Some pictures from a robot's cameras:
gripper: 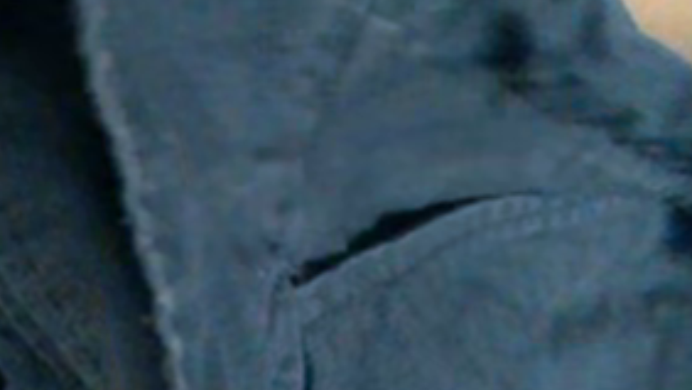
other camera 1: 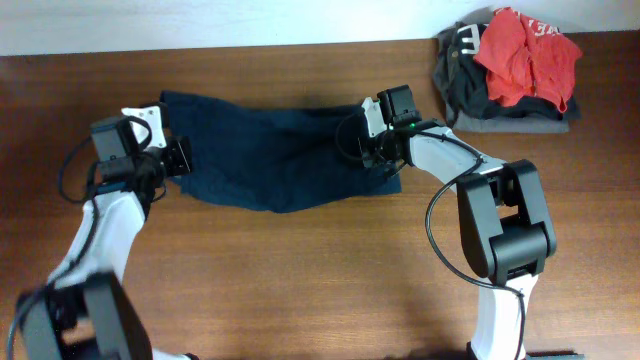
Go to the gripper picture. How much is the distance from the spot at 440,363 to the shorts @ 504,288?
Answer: 3.6 cm
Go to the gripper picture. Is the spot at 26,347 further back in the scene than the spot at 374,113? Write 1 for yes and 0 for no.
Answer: 0
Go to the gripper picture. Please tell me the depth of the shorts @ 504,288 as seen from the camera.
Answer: 26.4 cm
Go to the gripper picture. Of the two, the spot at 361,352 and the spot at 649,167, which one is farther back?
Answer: the spot at 649,167
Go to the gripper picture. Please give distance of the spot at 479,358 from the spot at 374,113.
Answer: 8.5 cm
